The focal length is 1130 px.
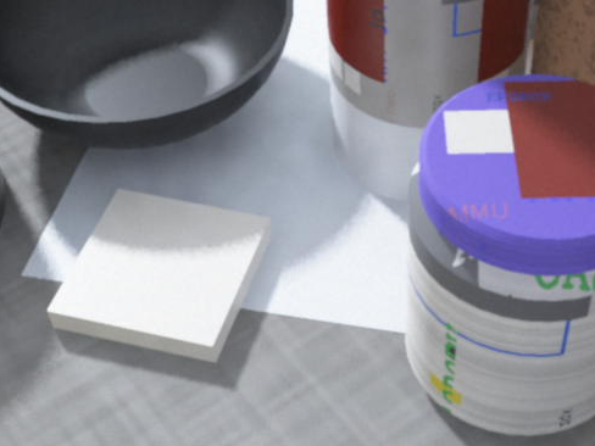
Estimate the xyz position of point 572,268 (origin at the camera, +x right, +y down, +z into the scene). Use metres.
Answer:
(0.075, 0.012, 0.302)

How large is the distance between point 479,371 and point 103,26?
10.18 inches

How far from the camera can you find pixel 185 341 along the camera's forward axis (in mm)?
390

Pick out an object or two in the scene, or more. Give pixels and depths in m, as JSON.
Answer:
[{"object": "jar", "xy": [532, 250], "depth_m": 0.297}, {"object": "tile", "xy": [162, 274], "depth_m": 0.410}, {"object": "bowl", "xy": [131, 34], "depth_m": 0.512}]

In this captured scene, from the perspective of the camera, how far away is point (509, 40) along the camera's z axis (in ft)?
1.28

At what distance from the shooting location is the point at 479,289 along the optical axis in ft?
1.02

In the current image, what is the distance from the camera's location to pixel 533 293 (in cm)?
30.7

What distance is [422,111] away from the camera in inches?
15.87

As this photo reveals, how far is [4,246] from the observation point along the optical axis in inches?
17.21

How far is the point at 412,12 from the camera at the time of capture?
1.220ft

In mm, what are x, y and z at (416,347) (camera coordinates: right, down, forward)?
(39, 41, 365)

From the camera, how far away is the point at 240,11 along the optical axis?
49.8cm
